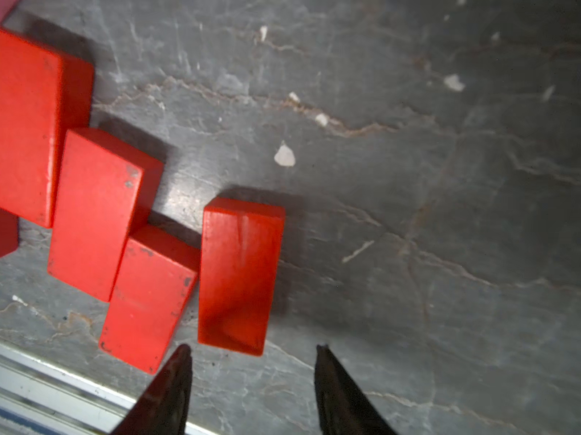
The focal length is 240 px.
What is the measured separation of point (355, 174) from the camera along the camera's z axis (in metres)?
0.092

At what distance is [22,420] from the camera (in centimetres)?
13.9

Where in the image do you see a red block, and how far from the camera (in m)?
[241,274], 0.089 m

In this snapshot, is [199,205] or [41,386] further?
[41,386]

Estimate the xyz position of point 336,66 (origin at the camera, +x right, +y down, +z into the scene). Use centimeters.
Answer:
(1.4, -4.5, 8.1)

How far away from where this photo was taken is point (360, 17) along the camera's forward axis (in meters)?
0.077

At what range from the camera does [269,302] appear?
9.2 cm

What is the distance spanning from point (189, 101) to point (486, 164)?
4.08 inches

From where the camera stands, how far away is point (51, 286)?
10.8cm

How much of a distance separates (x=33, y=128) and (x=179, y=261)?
65 mm

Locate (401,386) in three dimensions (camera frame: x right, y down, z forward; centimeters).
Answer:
(5.1, 7.5, 12.4)

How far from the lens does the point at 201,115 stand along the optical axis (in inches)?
3.34

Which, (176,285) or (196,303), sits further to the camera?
(196,303)

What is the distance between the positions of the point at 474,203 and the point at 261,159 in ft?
0.252

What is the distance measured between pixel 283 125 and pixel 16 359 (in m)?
0.199

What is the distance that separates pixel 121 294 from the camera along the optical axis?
9.2 cm

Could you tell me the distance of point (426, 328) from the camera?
4.45 inches
